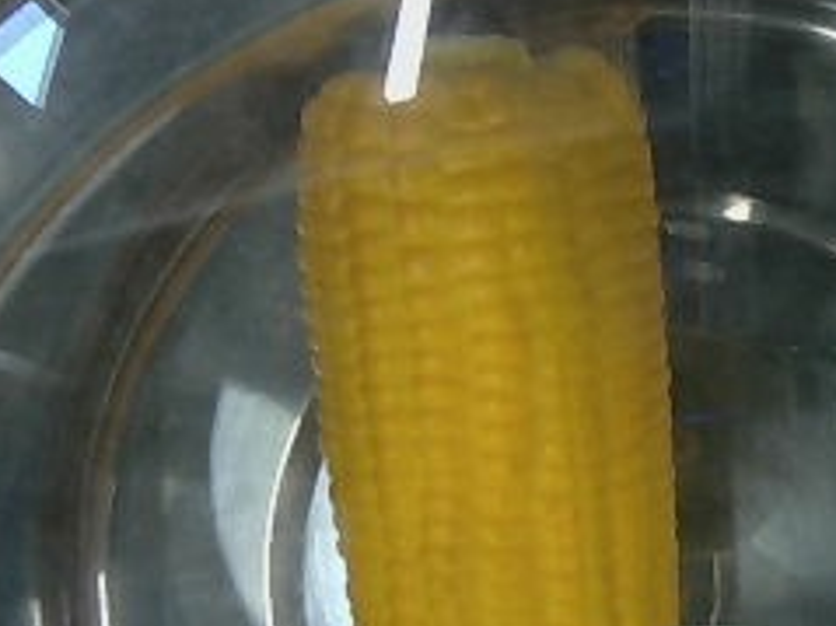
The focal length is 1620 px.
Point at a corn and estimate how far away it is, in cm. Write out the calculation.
Position in the image: (480, 267)
Endpoints: (321, 435), (665, 395)
Span in pixels = √((665 − 321)² + (435 − 395)²) = 346 px
Real span ≈ 4.9 cm
Distance = focal length × real span / span in pixels = 1620 × 4.9 / 346 = 22.9 cm
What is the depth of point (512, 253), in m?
0.213
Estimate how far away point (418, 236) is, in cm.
21.3
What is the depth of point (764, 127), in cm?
24.3
